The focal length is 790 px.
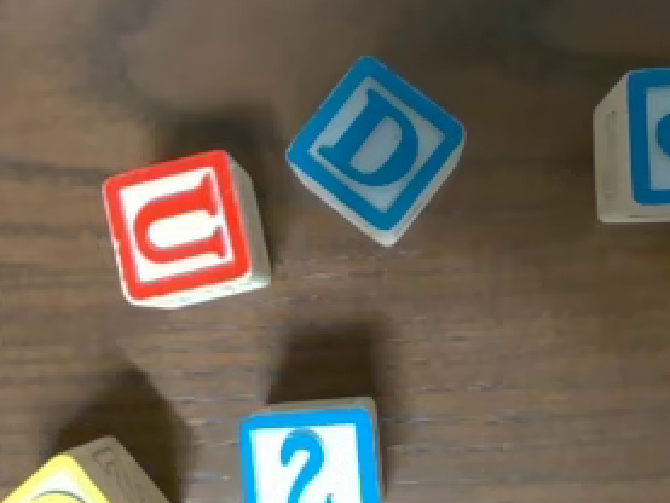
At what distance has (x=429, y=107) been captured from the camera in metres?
0.177

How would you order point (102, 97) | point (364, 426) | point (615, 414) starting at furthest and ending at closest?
point (102, 97), point (615, 414), point (364, 426)

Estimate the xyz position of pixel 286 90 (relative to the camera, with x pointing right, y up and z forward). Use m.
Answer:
(-0.013, 0.042, 0.212)

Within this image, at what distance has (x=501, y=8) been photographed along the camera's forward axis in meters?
0.210

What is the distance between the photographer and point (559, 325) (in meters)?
0.200

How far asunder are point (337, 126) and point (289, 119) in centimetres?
3.6

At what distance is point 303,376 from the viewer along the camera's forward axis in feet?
0.667

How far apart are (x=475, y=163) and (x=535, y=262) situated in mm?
30

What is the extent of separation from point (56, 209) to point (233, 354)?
0.062 metres

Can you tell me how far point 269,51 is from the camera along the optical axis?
0.214 meters

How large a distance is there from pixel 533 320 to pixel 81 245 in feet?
0.398

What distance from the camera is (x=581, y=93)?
0.675 feet

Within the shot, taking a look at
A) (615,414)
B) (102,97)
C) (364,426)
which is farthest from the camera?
(102,97)

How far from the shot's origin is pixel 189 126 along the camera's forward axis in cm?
21.3

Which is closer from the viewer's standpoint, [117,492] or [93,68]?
[117,492]

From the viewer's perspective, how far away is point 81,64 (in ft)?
0.714

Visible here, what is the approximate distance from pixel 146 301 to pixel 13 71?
8.5cm

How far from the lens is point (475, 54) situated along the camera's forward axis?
20.9cm

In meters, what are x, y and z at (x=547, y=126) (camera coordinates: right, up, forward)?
(0.055, 0.032, 0.205)

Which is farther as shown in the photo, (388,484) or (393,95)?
(388,484)

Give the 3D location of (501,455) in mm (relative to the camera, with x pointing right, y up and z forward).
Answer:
(43, -52, 197)

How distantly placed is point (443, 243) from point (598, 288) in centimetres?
4.1
